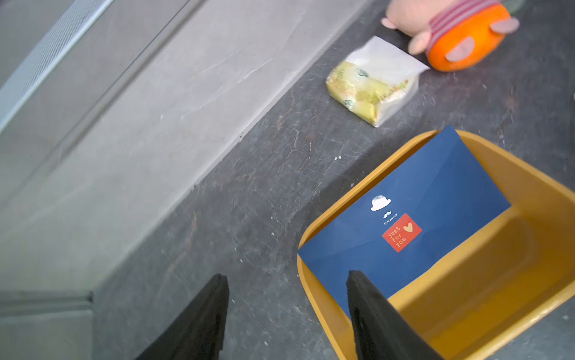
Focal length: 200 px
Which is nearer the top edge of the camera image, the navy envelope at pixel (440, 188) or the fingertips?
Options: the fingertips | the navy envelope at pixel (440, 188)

the navy envelope at pixel (440, 188)

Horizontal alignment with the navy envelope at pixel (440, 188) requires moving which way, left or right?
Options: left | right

right

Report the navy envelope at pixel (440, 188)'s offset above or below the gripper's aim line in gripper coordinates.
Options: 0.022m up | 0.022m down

0.022m down

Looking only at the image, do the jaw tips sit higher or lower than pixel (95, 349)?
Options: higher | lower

higher

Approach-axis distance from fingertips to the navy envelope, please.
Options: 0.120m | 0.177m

0.120m

